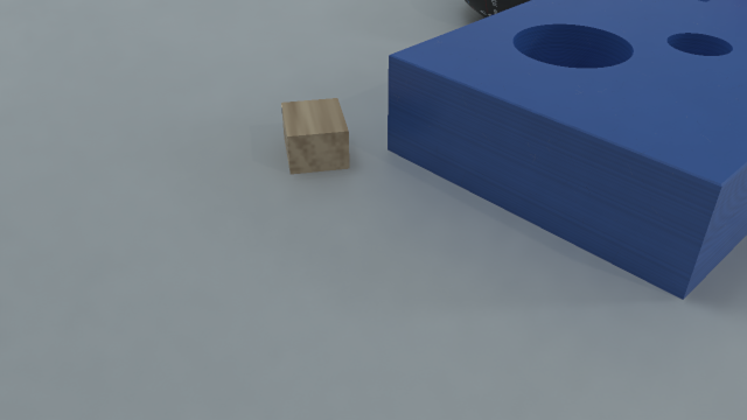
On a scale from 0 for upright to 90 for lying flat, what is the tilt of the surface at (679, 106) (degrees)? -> Approx. 90°
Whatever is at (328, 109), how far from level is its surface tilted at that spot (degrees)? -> Approx. 0°
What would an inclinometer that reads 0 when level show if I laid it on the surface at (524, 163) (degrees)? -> Approx. 90°
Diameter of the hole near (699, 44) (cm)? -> Approx. 2.4 centimeters
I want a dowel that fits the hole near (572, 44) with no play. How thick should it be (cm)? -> Approx. 4.7 centimeters
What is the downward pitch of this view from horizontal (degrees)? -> Approx. 35°
